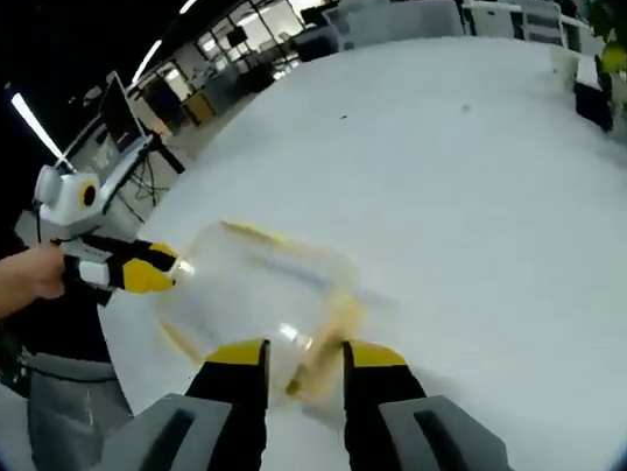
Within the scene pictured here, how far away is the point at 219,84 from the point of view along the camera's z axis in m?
4.291

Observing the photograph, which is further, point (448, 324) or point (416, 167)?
point (416, 167)

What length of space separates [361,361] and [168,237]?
0.473 metres

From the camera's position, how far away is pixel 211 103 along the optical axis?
432.4 centimetres

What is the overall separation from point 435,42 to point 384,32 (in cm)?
25.6

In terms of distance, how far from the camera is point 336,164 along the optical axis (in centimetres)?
32.6

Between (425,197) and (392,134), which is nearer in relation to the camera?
(425,197)

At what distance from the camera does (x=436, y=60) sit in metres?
0.431

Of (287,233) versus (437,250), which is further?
(287,233)

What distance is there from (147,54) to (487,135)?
6491 millimetres

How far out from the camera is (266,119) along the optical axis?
0.587 m

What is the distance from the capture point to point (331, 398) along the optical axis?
6.24 inches

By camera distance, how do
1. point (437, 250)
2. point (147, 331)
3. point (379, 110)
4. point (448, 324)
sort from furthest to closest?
point (379, 110)
point (147, 331)
point (437, 250)
point (448, 324)

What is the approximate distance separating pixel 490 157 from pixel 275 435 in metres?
0.348

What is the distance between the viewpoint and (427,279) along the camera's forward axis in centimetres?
18.4

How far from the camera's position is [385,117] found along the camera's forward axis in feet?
1.152

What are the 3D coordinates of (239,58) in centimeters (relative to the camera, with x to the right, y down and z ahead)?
(-156.8, -386.3, 420.1)

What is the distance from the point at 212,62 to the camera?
13.954 ft

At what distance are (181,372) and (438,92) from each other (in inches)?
22.33

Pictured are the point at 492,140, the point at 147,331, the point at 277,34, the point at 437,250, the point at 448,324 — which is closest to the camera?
the point at 448,324

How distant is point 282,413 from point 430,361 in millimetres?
123

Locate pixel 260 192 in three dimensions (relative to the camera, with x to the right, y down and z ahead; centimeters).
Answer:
(-8.1, -6.5, 36.8)

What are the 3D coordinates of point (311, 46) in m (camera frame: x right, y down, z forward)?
(0.013, -3.624, 3.711)
